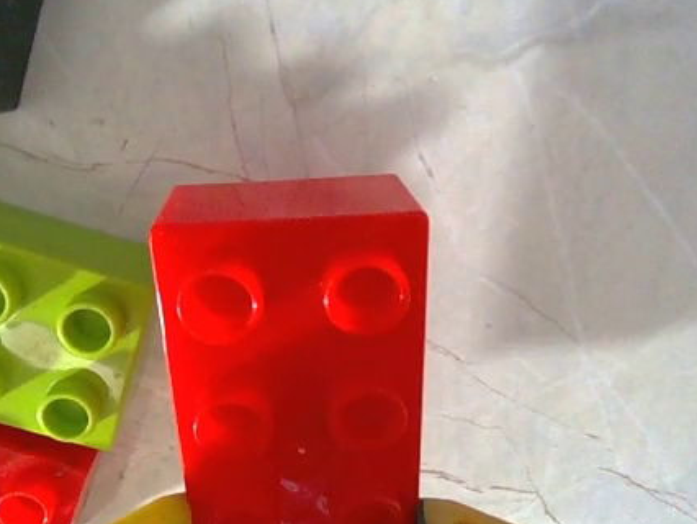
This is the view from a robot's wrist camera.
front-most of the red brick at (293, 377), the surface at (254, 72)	the red brick at (293, 377)
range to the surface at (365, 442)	7.8 cm
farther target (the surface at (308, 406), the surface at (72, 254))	the surface at (72, 254)
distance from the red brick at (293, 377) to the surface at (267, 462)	1.2 cm
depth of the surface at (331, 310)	7.2 cm
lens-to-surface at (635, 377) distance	13.4 cm
